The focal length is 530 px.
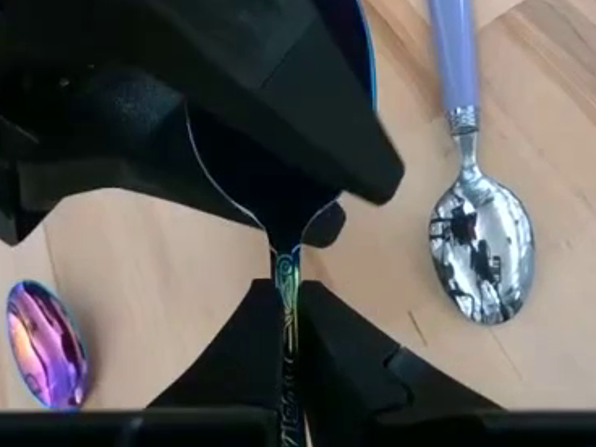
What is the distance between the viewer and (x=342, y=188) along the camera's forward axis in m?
0.105

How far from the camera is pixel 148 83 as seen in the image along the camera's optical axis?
13.0 centimetres

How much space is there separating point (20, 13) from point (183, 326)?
180mm

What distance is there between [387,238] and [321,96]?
0.127 meters

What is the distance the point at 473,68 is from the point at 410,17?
0.148 ft

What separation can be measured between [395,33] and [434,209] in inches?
3.59

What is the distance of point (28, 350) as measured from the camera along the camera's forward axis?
0.781 ft

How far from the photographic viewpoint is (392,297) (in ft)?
0.686

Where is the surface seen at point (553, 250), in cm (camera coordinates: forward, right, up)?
(19.4, 8.9, -0.9)

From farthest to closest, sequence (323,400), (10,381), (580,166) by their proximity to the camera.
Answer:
(10,381)
(580,166)
(323,400)

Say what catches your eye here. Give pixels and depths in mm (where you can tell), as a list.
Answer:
- lavender handle [454, 46]: 226 mm
- slim handle [287, 297]

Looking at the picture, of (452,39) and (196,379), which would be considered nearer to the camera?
(196,379)

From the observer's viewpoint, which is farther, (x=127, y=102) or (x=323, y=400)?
(x=127, y=102)

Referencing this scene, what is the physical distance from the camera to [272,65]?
9.2cm

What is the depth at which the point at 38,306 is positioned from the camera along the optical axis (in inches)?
9.48

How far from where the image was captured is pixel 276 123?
94mm

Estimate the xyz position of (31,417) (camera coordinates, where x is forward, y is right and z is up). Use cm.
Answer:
(3.3, -1.8, -1.3)

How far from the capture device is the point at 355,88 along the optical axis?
103 millimetres
